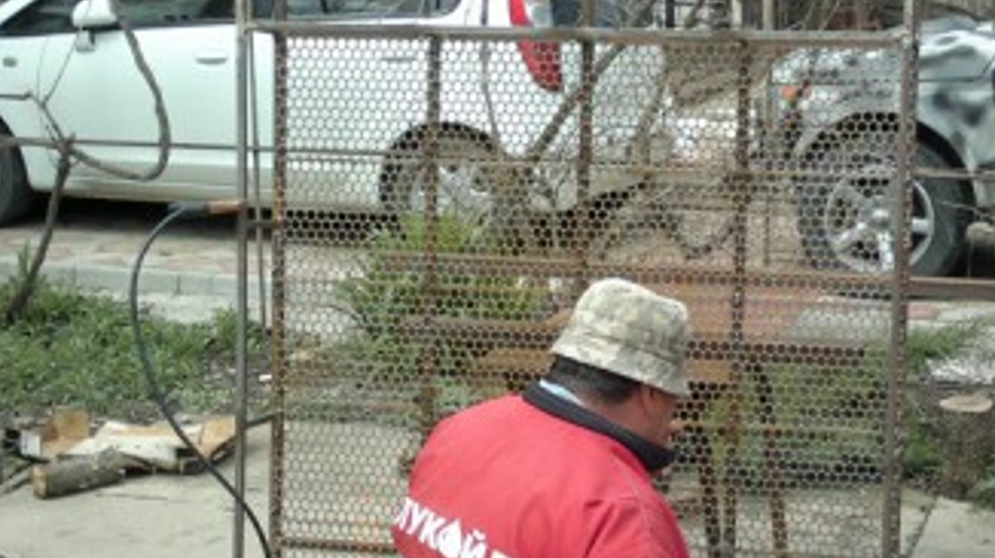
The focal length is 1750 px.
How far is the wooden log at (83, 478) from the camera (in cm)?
603.5
